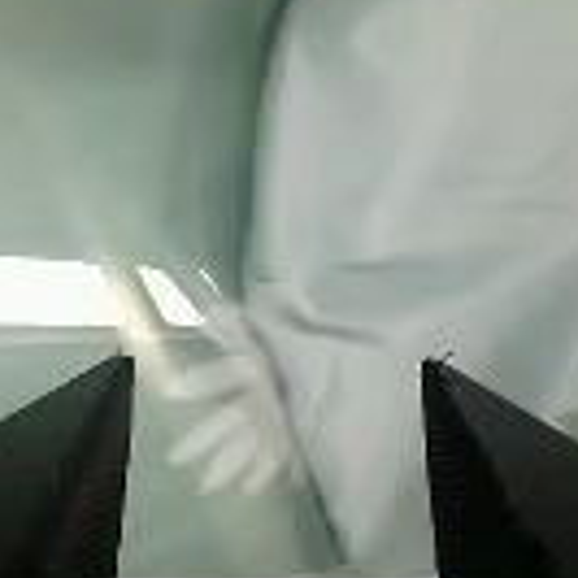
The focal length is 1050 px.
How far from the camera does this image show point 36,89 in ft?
0.631

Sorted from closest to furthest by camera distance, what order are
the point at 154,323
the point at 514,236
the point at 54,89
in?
1. the point at 54,89
2. the point at 154,323
3. the point at 514,236

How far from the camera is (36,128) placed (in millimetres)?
197

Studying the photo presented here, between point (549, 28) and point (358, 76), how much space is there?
67mm

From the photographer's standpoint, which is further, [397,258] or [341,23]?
[397,258]

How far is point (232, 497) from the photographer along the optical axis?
0.315 meters

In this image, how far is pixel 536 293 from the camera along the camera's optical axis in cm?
35.9

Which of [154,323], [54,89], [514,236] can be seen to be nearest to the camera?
[54,89]

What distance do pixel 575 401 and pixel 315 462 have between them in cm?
15.0

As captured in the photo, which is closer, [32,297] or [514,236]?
[32,297]

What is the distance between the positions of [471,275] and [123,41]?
0.162 meters

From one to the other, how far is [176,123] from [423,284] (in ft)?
0.389

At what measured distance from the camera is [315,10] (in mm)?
224

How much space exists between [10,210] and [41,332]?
34mm

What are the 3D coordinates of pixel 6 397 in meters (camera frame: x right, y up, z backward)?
(-0.063, -0.024, -0.234)

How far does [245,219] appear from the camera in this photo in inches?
9.74

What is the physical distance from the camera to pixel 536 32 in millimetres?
276

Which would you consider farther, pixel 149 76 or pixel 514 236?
pixel 514 236

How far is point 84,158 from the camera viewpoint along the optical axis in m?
0.208

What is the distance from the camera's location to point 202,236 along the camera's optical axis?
0.242 meters

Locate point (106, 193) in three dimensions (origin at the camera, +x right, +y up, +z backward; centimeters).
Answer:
(-3.8, 2.0, -21.7)

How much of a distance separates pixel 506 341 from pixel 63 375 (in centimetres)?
17.9

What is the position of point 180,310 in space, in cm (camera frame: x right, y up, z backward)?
(-2.6, -0.5, -25.2)
